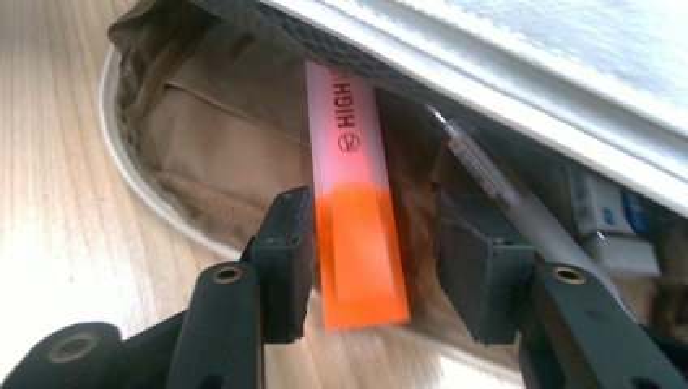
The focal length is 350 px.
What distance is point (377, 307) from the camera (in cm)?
8.3

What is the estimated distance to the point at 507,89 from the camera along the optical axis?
0.208ft

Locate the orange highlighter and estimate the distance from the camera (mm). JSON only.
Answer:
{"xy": [357, 235], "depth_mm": 89}

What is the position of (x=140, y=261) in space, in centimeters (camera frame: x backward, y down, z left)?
(-12.2, 2.4, 7.0)

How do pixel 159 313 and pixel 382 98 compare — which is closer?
pixel 159 313

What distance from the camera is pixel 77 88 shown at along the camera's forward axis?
150 millimetres

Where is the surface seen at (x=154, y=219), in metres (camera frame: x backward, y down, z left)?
(-0.128, 0.009, 0.069)

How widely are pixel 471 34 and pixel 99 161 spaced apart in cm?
14.0

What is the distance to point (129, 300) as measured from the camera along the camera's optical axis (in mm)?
116

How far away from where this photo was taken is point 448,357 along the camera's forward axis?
0.12 m

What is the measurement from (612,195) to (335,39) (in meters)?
0.11

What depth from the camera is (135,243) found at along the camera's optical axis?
12.4cm

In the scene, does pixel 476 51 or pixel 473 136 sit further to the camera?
pixel 473 136

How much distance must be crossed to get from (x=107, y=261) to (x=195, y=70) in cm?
7.8

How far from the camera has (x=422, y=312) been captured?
0.11 m

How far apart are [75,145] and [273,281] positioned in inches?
4.72

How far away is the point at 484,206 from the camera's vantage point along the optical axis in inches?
3.34

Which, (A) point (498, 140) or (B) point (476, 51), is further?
(A) point (498, 140)
